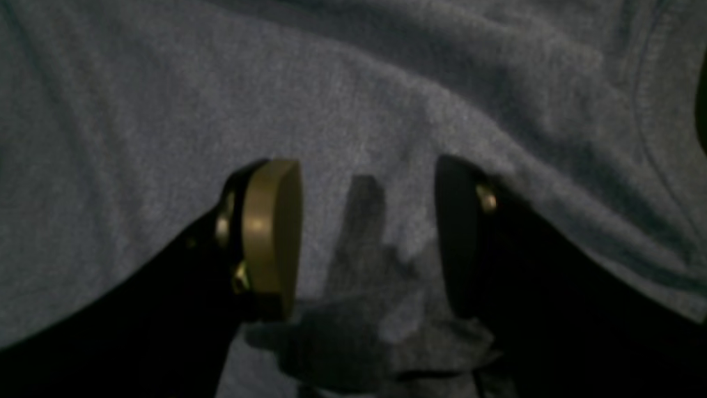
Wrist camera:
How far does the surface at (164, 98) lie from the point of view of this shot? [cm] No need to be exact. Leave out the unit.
20
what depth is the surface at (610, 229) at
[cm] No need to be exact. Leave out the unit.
16
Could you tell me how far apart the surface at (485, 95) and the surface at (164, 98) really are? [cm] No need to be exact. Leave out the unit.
16
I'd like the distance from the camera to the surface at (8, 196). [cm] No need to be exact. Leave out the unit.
20
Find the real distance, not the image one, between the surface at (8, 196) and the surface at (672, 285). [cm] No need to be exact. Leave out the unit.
31
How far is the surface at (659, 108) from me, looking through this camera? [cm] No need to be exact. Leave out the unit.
17
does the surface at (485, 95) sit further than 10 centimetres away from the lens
Yes.
